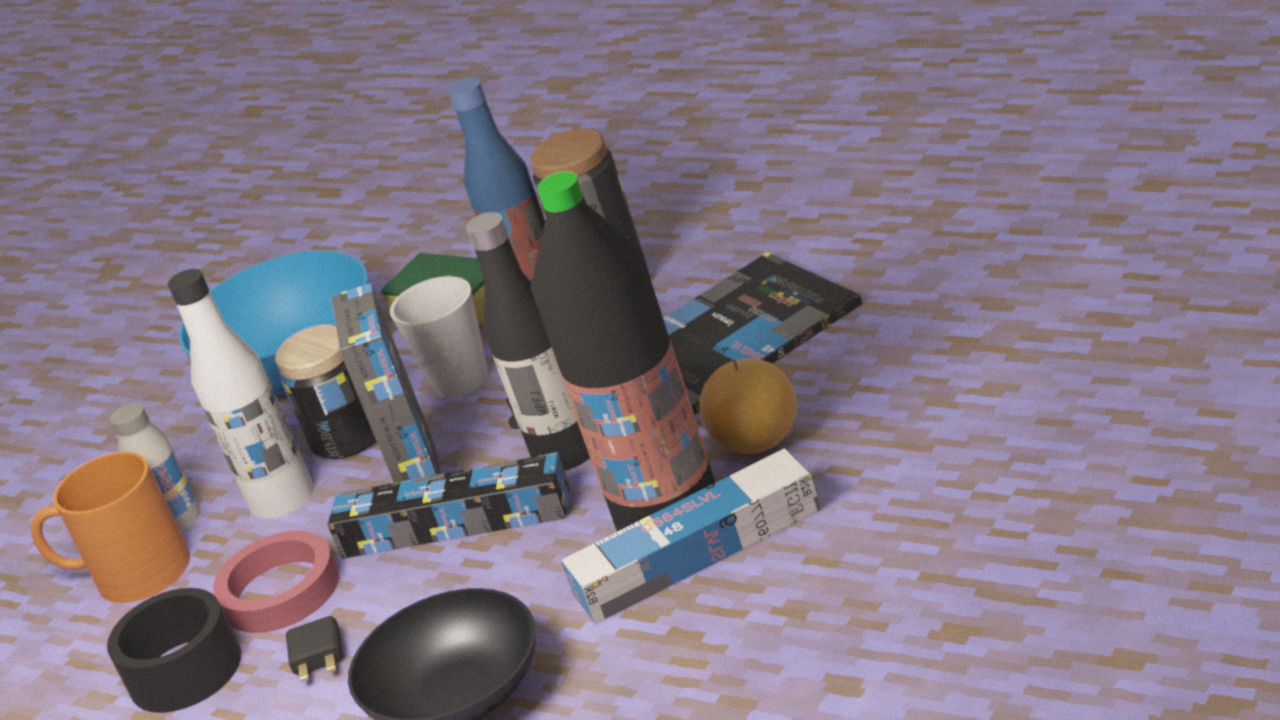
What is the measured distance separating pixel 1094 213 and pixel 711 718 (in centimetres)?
66.5

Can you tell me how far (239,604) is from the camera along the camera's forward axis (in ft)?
6.300

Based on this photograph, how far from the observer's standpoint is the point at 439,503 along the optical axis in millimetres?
1937

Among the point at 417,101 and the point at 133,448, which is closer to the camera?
the point at 133,448

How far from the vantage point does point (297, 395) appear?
2.067 meters

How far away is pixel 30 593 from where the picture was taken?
206.2cm

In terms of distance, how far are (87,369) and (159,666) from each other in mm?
603

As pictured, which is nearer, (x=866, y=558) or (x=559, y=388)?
(x=866, y=558)

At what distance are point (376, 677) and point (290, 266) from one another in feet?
2.010

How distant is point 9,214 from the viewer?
8.952 ft

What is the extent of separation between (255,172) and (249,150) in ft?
0.203

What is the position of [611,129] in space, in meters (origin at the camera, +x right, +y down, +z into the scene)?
(-0.030, -0.242, 2.493)

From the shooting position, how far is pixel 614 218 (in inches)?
84.89

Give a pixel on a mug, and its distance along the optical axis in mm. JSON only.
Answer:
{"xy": [116, 528], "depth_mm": 1968}

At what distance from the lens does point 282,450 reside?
2.033 meters

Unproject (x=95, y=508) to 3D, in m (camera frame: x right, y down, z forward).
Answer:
(-0.467, 0.127, 2.040)

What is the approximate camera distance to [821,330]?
206.4 centimetres

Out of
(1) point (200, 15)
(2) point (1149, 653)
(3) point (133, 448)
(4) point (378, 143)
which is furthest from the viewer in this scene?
(1) point (200, 15)
